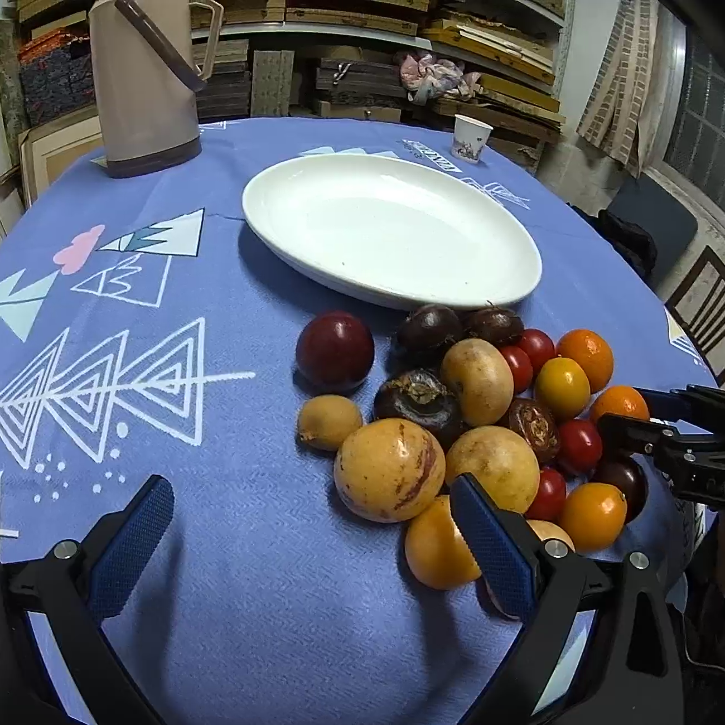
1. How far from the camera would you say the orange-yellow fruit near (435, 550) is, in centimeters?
11.2 centimeters.
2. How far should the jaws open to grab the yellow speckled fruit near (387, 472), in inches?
1.7 inches.
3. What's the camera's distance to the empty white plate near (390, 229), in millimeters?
280 millimeters.
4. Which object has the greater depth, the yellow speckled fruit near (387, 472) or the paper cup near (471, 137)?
The paper cup.
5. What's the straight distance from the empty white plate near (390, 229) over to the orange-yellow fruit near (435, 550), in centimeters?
26.1 centimeters.
